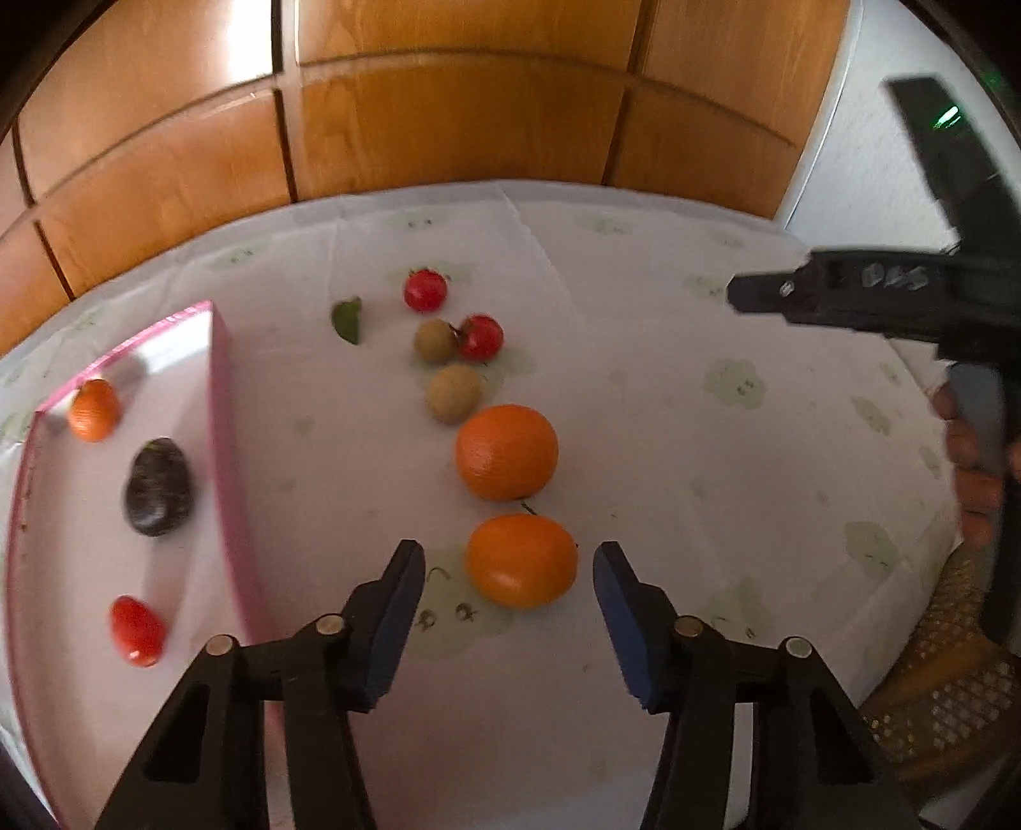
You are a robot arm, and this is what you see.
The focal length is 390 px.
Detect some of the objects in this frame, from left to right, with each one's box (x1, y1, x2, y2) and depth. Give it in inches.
1. green leaf: [331, 297, 362, 345], 8.5 in
2. red cherry tomato: [403, 268, 448, 313], 8.8 in
3. brown longan fruit: [414, 319, 458, 365], 7.9 in
4. brown longan fruit: [426, 364, 483, 425], 7.1 in
5. orange fruit: [455, 404, 558, 501], 5.8 in
6. red cherry tomato: [459, 314, 504, 362], 8.0 in
7. orange fruit: [466, 514, 578, 610], 5.1 in

